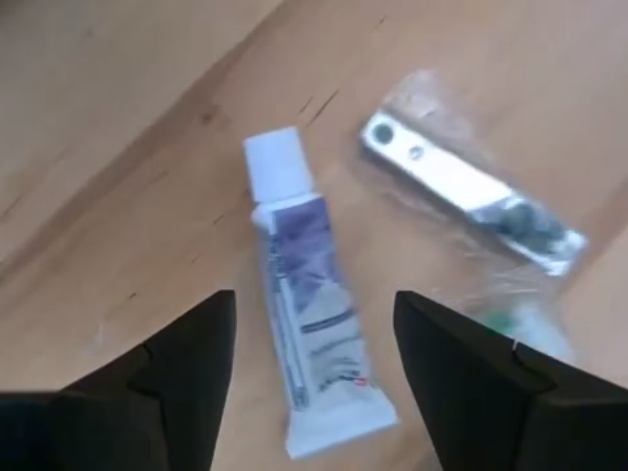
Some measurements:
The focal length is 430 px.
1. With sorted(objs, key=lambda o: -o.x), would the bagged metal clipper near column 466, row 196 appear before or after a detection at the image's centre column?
Before
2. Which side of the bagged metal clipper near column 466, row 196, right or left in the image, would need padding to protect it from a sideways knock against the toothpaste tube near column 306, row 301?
Left
